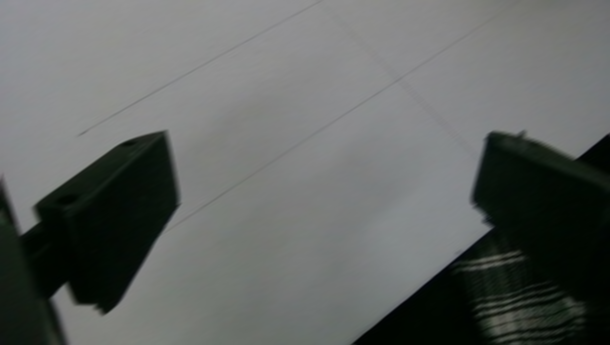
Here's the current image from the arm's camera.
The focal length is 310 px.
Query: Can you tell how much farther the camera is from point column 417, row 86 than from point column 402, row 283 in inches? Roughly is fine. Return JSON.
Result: {"result_in": 2}
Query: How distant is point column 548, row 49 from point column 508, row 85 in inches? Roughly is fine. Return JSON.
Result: {"result_in": 2}
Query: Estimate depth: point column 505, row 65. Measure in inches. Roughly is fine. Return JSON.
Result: {"result_in": 8}
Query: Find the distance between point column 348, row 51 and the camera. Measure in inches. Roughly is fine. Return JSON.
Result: {"result_in": 9}
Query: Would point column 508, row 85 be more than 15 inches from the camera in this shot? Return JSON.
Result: {"result": false}
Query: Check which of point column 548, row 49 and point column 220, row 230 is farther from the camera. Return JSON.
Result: {"result": "point column 548, row 49"}
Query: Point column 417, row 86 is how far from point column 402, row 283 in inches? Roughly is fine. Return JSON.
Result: {"result_in": 5}
